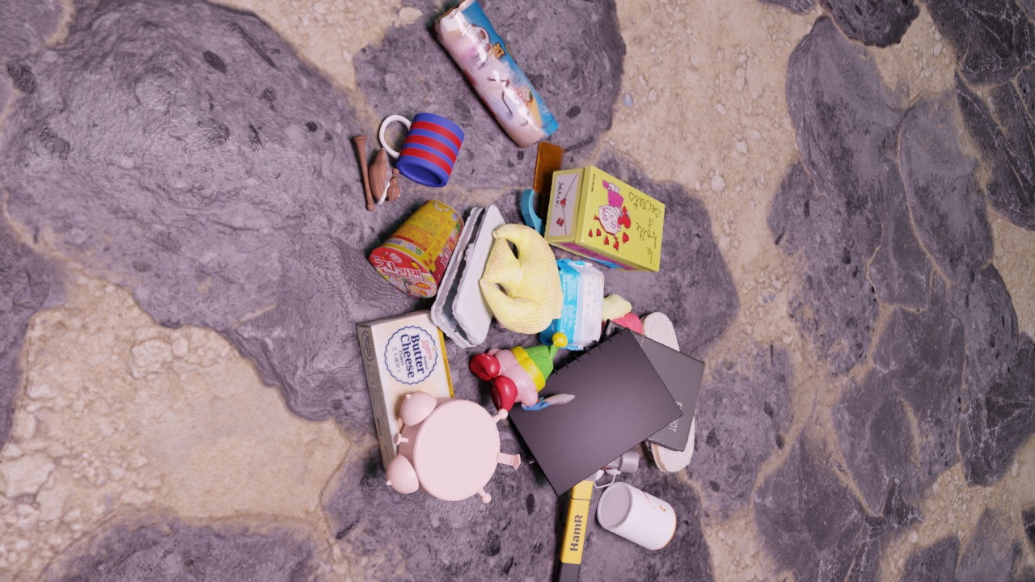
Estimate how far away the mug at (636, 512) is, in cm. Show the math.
Edges: (599, 498), (674, 533)
Real size ≈ 13.6 cm
Size in the image = √((674 - 599)² + (533 - 498)²) = 83 px
Focal length ≈ 740 px
Distance = focal length × real size / size in the image = 740 × 13.6 / 83 = 121.3 cm
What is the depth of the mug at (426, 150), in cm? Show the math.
Edges: (378, 137), (464, 137)
Real size ≈ 11.9 cm
Size in the image = 464 - 378 = 86 px
Distance = focal length × real size / size in the image = 740 × 11.9 / 86 = 102.4 cm
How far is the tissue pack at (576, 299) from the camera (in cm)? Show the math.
Edges: (586, 261), (566, 349)
Real size ≈ 14.1 cm
Size in the image = √((586 - 566)² + (349 - 261)²) = 90 px
Distance = focal length × real size / size in the image = 740 × 14.1 / 90 = 115.9 cm
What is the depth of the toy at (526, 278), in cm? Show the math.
Edges: (521, 224), (521, 333)
Real size ≈ 15.7 cm
Size in the image = 333 - 224 = 109 px
Distance = focal length × real size / size in the image = 740 × 15.7 / 109 = 106.6 cm
